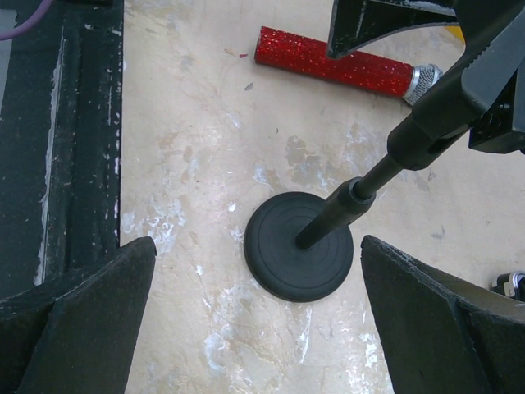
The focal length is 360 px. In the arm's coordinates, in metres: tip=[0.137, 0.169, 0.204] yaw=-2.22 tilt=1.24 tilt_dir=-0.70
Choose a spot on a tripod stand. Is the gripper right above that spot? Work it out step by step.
Tripod stand: at (515, 93)
Spot straight below the gripper: (222, 317)
Error right in the image ≈ 0.066 m
Error up in the image ≈ 0.035 m
Image right, in the arm's axes = (cos(yaw), sin(yaw)) = (cos(-2.22), sin(-2.22)) = (-0.605, -0.797)
Image up, in the arm's axes = (-sin(yaw), cos(yaw)) = (0.797, -0.605)
Move = error right × image right + error up × image up = 0.066 × (-0.605, -0.797) + 0.035 × (0.797, -0.605) = (-0.012, -0.074) m
Target = tip + move = (0.137, 0.169) + (-0.012, -0.074) = (0.125, 0.095) m
Distance to move = √((-0.012)² + (-0.074)²) = 0.075 m
Lined up (within 0.02 m)? 0.075 ≥ 0.02, so no
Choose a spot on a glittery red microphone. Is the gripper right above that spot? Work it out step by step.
Glittery red microphone: at (288, 51)
Spot straight below the gripper: (222, 317)
Error right in the image ≈ 0.058 m
Error up in the image ≈ 0.283 m
Image right, in the arm's axes = (cos(yaw), sin(yaw)) = (cos(-2.22), sin(-2.22)) = (-0.605, -0.797)
Image up, in the arm's axes = (-sin(yaw), cos(yaw)) = (0.797, -0.605)
Move = error right × image right + error up × image up = 0.058 × (-0.605, -0.797) + 0.283 × (0.797, -0.605) = (0.190, -0.217) m
Target = tip + move = (0.137, 0.169) + (0.190, -0.217) = (0.327, -0.048) m
Distance to move = √(0.190² + (-0.217)²) = 0.288 m
Lined up (within 0.02 m)? 0.288 ≥ 0.02, so no
